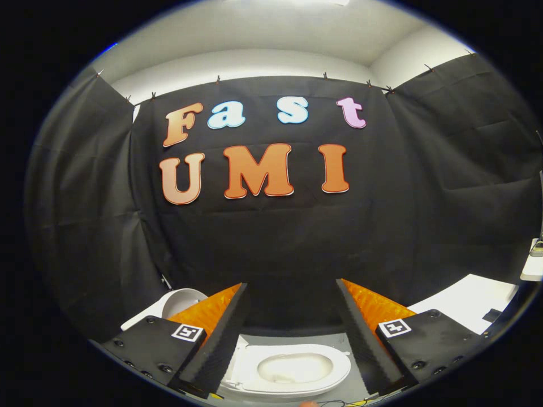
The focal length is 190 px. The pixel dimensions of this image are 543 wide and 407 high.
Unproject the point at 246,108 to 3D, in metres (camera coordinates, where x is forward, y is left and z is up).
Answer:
(1.070, 0.180, 0.722)

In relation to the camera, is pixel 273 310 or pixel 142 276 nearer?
pixel 142 276

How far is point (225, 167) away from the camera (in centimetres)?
103.2

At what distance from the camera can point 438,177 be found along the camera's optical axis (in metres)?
0.863

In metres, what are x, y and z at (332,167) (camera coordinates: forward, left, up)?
(1.062, -0.367, 0.258)

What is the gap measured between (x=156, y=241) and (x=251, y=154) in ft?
2.903

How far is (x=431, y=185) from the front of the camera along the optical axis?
3.003 feet

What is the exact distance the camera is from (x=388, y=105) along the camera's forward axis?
1108mm

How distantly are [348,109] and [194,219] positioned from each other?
1.331m

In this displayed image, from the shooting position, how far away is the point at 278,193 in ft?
3.383

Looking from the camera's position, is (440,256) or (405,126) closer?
(440,256)

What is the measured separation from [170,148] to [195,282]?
1.021 meters

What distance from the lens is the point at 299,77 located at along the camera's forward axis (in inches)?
43.72

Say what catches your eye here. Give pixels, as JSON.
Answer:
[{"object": "white oval ceramic toilet", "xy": [286, 369]}]

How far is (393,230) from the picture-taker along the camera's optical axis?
1027 millimetres

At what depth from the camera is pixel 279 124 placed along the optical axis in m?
1.065

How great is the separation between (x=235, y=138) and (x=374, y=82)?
1406 millimetres

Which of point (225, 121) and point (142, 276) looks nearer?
point (142, 276)
